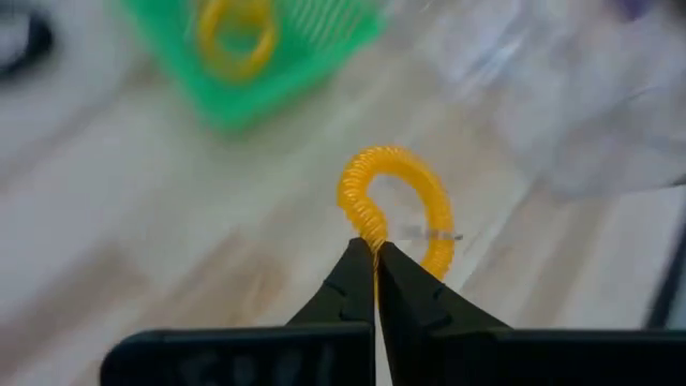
What depth does the camera see the orange spring keychain at pixel (396,206) at?
Around 9.3 inches.
Camera-to-pixel (616,59) range?
I'd say 14.2 inches.
What's the camera's distance to pixel (616,301)?
It's 11.0 inches away.
Pixel (438,144) further away than pixel (374,164)? Yes or no?
Yes.
Quick one: depth of pixel (486,59)?
It's about 11.8 inches away.
What's the depth of pixel (478,283) in this frame?
Maybe 9.5 inches.
